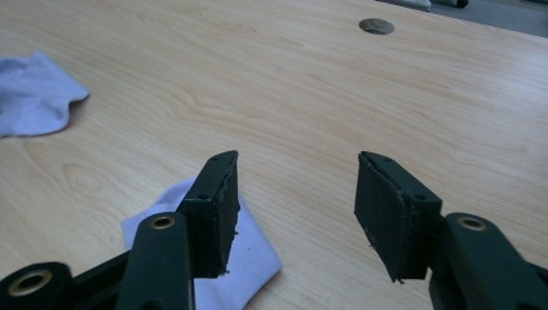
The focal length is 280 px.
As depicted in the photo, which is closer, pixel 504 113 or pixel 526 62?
pixel 504 113

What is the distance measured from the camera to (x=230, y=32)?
38.1 centimetres

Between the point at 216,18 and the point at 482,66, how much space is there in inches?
13.82

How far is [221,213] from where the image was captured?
7.4 cm

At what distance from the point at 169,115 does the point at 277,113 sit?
10.5 centimetres

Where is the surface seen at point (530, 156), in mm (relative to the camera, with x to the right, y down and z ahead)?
(220, 2, 238)

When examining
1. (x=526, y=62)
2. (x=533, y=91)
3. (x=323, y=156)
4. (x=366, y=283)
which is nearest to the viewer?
(x=366, y=283)

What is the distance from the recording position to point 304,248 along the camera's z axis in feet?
0.618

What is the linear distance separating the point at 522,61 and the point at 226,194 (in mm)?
420

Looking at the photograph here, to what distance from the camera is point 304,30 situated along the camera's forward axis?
1.258 feet

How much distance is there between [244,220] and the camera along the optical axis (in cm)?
19.0

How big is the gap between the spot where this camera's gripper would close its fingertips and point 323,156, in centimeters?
13.1

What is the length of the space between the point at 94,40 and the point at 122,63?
3.18 inches

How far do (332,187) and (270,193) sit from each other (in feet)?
0.159

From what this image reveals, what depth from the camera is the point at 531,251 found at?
18.6 centimetres

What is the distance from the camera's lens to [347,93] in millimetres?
295

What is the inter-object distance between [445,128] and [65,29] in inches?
19.42

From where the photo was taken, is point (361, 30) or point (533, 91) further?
point (361, 30)

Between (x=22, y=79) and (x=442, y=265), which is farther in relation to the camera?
(x=22, y=79)

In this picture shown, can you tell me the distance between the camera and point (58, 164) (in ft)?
0.772

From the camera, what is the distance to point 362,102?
0.285 meters

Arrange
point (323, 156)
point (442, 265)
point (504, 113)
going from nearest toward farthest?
1. point (442, 265)
2. point (323, 156)
3. point (504, 113)

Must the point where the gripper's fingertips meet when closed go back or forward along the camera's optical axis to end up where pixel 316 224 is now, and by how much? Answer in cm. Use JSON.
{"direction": "forward", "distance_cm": 8.7}

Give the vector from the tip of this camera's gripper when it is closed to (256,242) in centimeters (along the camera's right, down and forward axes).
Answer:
(-2.0, 5.0, 6.7)

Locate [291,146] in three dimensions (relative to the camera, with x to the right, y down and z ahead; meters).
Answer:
(0.016, -0.007, 0.247)

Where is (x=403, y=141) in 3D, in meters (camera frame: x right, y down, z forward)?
(0.117, -0.012, 0.251)

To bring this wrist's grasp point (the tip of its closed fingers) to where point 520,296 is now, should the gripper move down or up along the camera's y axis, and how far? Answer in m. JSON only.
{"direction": "down", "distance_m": 0.017}
